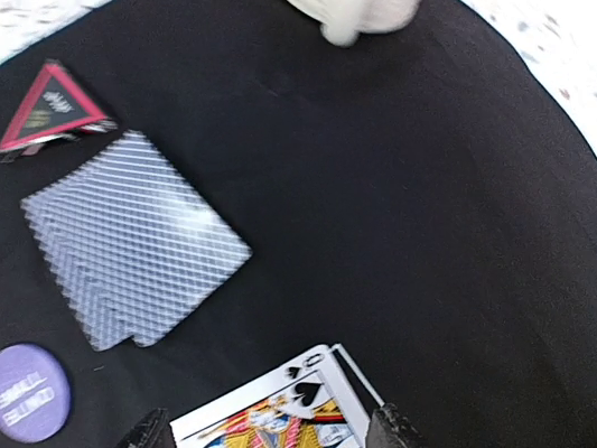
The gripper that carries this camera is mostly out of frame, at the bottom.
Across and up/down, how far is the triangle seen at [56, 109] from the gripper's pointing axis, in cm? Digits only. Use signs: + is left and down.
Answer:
[11.6, -7.1]
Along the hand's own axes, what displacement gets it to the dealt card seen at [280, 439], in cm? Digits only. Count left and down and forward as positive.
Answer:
[-0.5, 5.9, 3.5]
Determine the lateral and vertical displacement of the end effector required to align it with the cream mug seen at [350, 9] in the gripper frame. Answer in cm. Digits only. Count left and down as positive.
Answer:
[-4.1, -11.7]
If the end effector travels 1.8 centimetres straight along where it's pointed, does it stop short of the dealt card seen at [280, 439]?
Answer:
Yes
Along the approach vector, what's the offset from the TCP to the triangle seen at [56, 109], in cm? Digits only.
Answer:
13.0
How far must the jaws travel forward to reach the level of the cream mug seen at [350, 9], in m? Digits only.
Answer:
0.137
